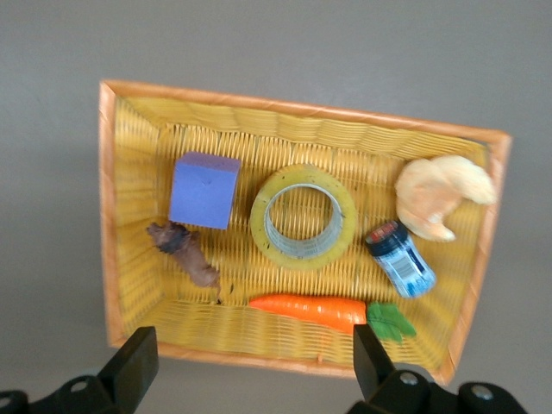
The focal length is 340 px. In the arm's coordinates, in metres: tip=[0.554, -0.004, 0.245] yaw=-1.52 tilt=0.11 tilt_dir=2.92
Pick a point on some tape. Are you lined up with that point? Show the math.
Tape: pixel (302, 216)
Where the gripper would land: (273, 213)
Offset right in the image ≈ 0.035 m
Offset up in the image ≈ -0.005 m
Image right, in the arm's axes = (cos(yaw), sin(yaw)) = (cos(-1.52), sin(-1.52)) = (0.051, -0.999)
Image up, in the arm's axes = (-sin(yaw), cos(yaw)) = (0.999, 0.051)
Move = offset right × image right + offset up × image up = 0.035 × (0.051, -0.999) + (-0.005) × (0.999, 0.051) = (-0.003, -0.035) m
Target = tip + move = (0.554, -0.004) + (-0.003, -0.035) = (0.551, -0.039) m
Distance to move = √((-0.003)² + (-0.035)²) = 0.035 m
Lined up (within 0.02 m)? 0.035 ≥ 0.02, so no
